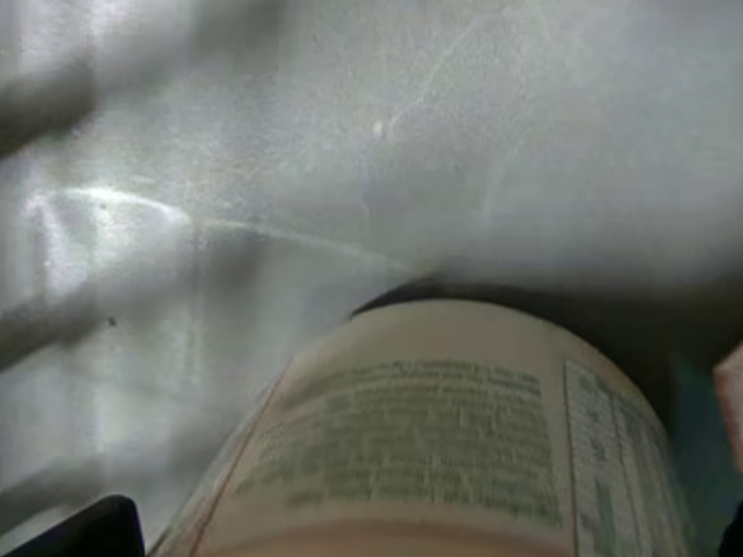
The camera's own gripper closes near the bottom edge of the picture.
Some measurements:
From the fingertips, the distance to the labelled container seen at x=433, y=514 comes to 0.034 metres.
